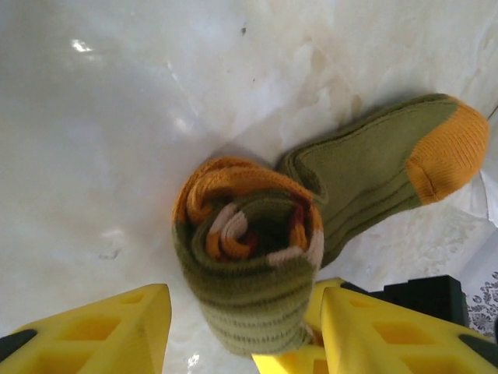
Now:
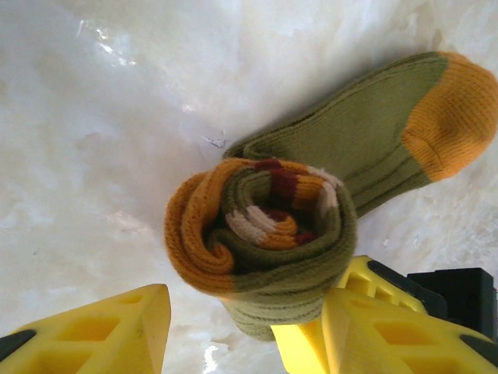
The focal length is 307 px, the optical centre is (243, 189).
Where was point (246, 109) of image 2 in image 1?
[136, 218]
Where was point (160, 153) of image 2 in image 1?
[37, 280]
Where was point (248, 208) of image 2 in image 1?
moved
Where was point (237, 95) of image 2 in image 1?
[121, 208]
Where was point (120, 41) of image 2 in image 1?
out of view
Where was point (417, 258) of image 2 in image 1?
[373, 283]
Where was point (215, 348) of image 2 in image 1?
out of view
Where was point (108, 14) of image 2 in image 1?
out of view
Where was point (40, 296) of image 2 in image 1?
out of view
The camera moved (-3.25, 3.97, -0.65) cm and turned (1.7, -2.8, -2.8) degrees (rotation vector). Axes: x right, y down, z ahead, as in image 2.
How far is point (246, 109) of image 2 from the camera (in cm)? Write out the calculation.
In image 1: (136, 218)
Lens distortion: small
Corrected for the turn = (136, 218) rotated by (-1.7, 2.8, 2.8) degrees = (151, 222)
Parallax in y = 222 - 109 = 113 px
Pixels from centre = 222 - 189 = 33 px
Depth = (focal length · move down - pixels from centre · move ahead) / parallax = (307 · 3.97 - 33 · (-0.65)) / 113 = (1218.79 - (-21.45)) / 113 = 1240.24 / 113 = 11.0 cm
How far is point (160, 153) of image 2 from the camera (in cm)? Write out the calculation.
In image 1: (37, 280)
Lens distortion: small
Corrected for the turn = (37, 280) rotated by (-1.7, 2.8, 2.8) degrees = (52, 277)
Parallax in y = 277 - 153 = 124 px
Pixels from centre = 277 - 189 = 88 px
Depth = (focal length · move down - pixels from centre · move ahead) / parallax = (307 · 3.97 - 88 · (-0.65)) / 124 = (1218.79 - (-57.2)) / 124 = 1275.99 / 124 = 10.3 cm
